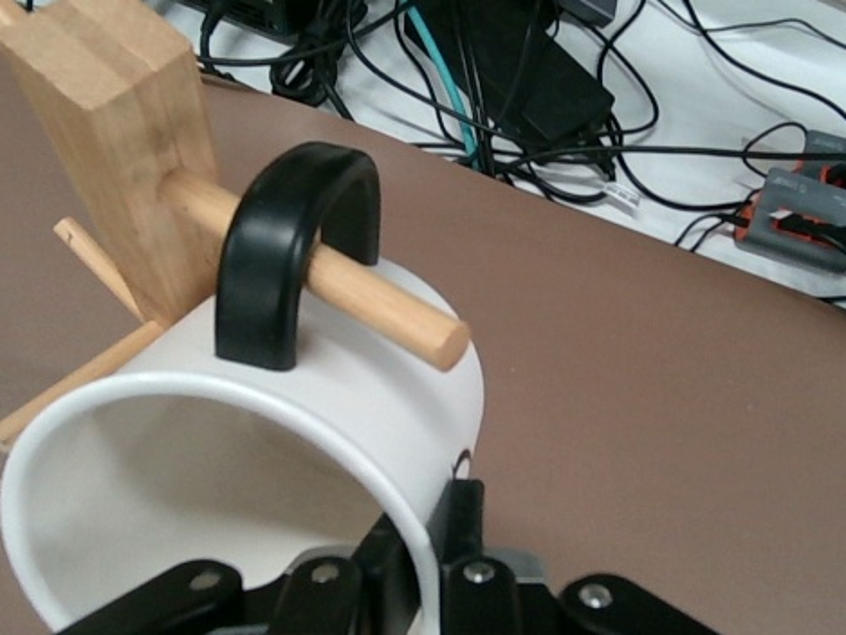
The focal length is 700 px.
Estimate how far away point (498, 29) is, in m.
0.58
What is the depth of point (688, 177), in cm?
60.5
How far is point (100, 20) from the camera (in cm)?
13.3
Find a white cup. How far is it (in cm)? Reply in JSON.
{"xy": [190, 455], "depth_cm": 19.9}
